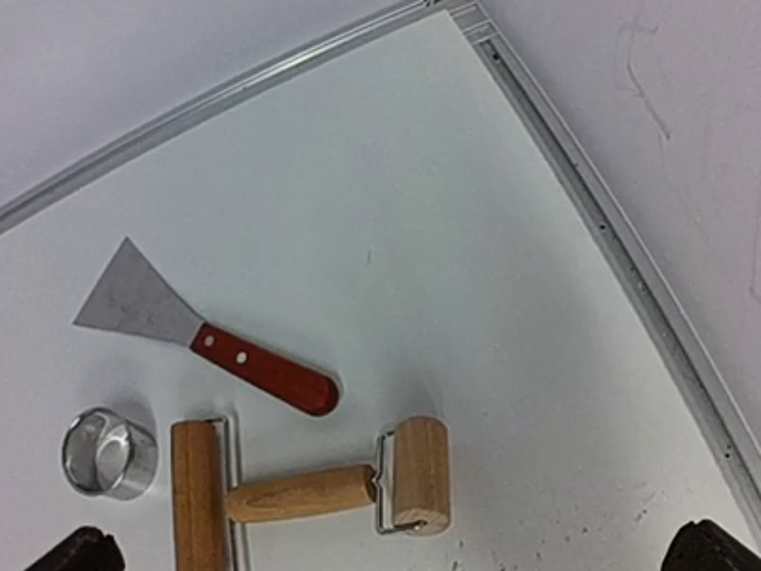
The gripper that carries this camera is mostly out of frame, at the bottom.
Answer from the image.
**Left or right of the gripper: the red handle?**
left

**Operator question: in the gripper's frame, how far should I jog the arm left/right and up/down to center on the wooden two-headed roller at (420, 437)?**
0.9 cm to the right / 15.8 cm down

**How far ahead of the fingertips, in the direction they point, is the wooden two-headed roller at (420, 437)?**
19.5 cm

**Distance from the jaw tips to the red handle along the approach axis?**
25.0 cm

